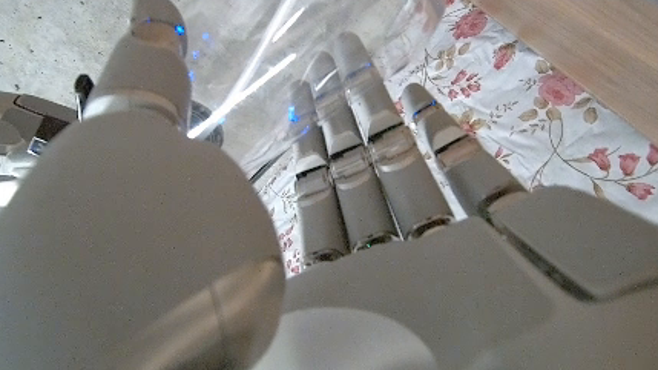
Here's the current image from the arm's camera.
distance camera the spot at pixel <32, 108>
(Unit: centimeters) Just the number.
Answer:
27.8
how far away is the spot at pixel <649, 72> from the camera in this shot
(Unit: centimeters) Just the number.
Answer:
29.2
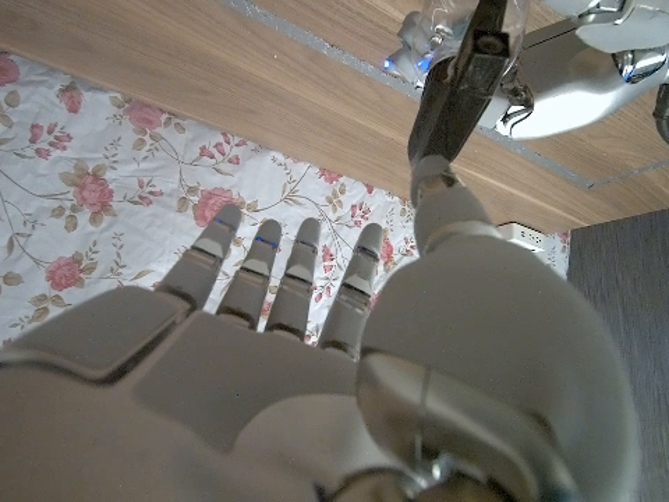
distance camera the spot at pixel <62, 191>
(Unit: centimeters) Just the number.
Answer:
45.8
how far away is the spot at pixel <319, 267> from the camera in this shot
(Unit: centimeters) Just the number.
Answer:
65.8
